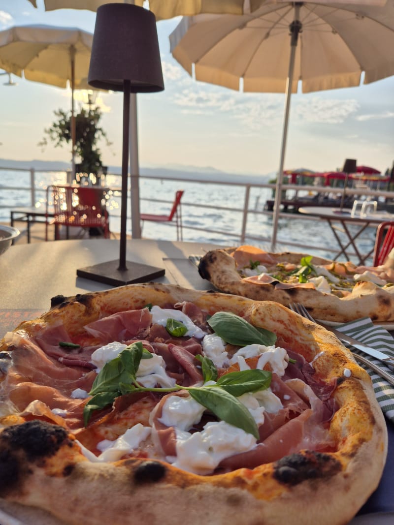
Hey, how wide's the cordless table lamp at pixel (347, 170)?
0.09 metres
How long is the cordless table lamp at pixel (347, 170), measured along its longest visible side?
0.37 metres
